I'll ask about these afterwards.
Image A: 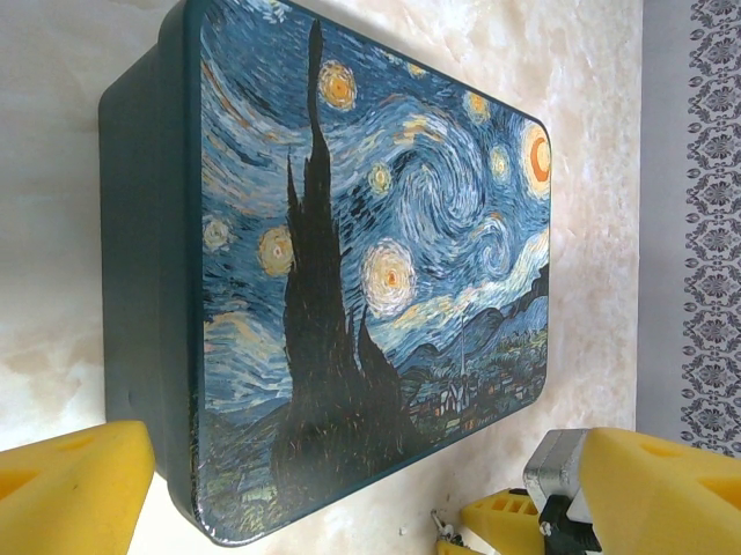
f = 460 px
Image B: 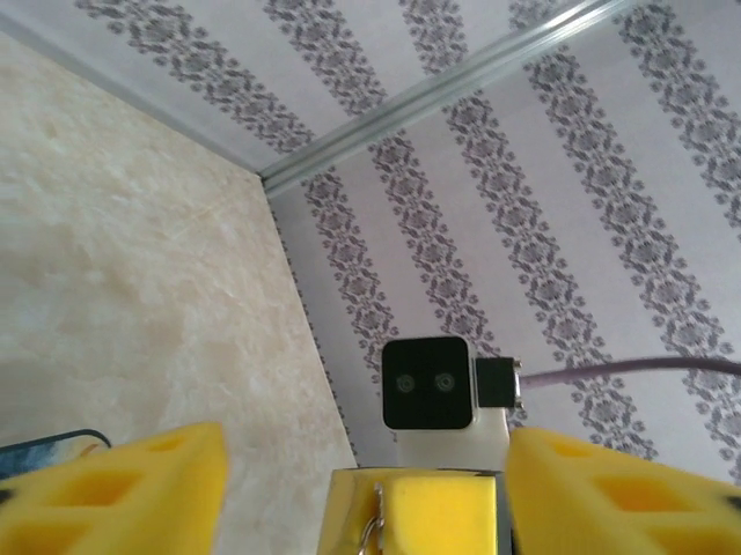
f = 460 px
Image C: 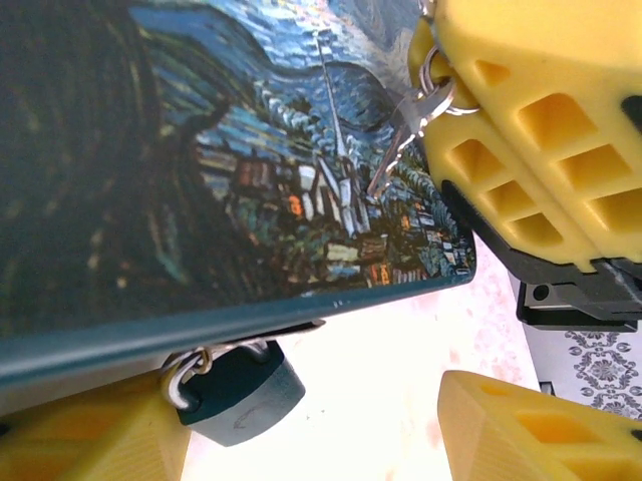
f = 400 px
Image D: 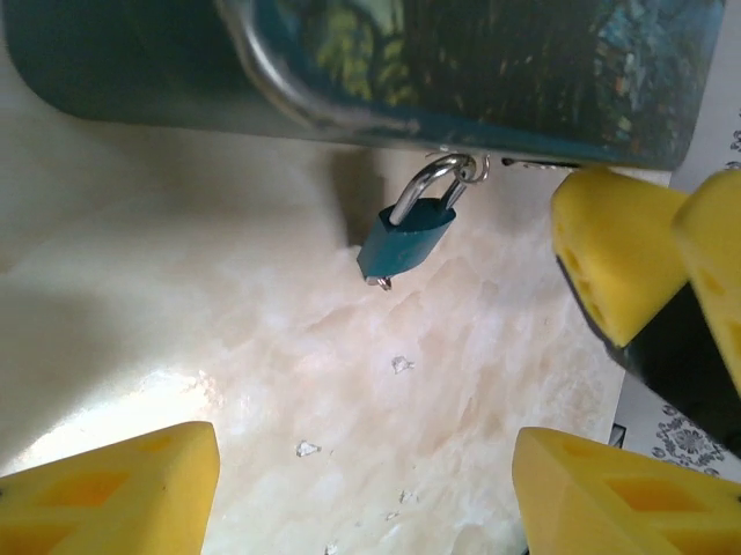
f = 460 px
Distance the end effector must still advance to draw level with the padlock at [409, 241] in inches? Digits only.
2
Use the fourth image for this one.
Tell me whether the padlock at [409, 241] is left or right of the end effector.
right
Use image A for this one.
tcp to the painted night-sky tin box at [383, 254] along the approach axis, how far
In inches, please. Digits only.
2
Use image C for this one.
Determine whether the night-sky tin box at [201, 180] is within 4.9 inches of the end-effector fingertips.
yes
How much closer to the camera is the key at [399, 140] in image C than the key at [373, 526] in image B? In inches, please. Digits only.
1
